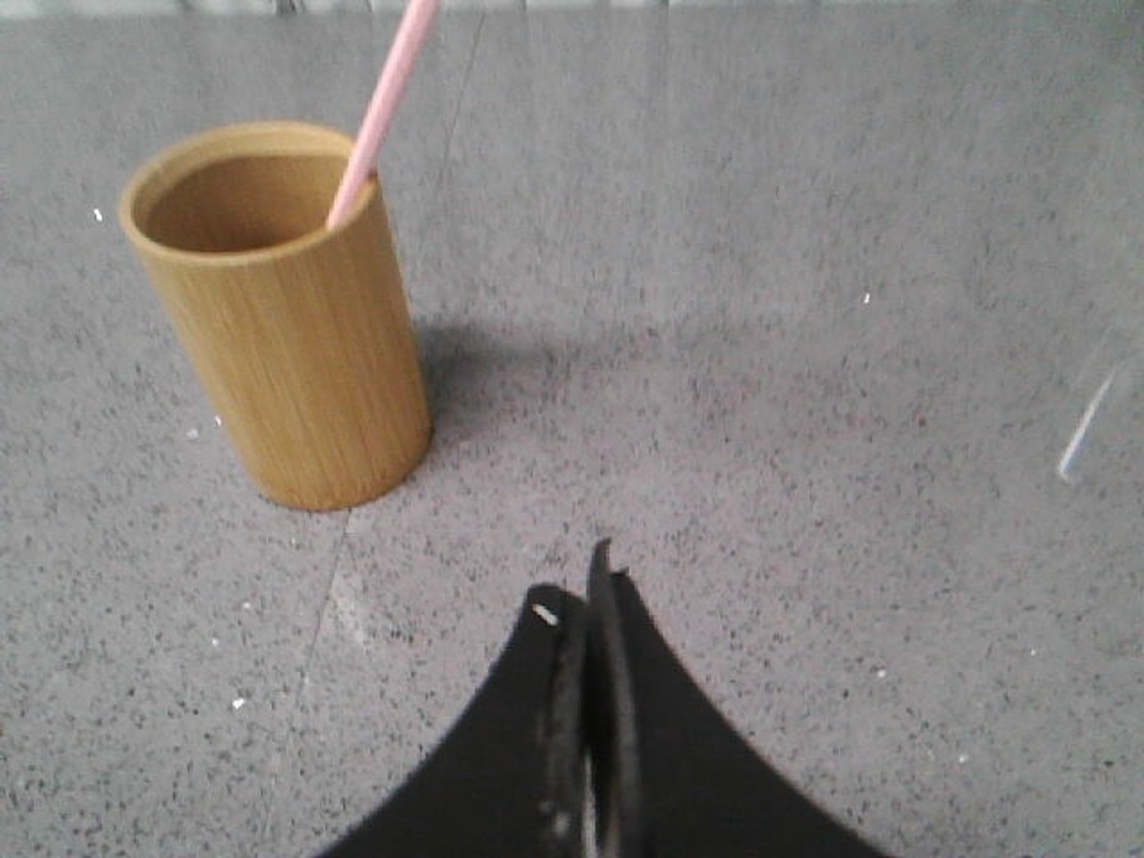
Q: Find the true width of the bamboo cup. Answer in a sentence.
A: I'd put it at 0.08m.
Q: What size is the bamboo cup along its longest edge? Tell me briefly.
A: Around 0.15m long.
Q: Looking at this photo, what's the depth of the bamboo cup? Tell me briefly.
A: Somewhere near 0.28m.
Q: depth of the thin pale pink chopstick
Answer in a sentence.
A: The thin pale pink chopstick sits about 0.26m away.
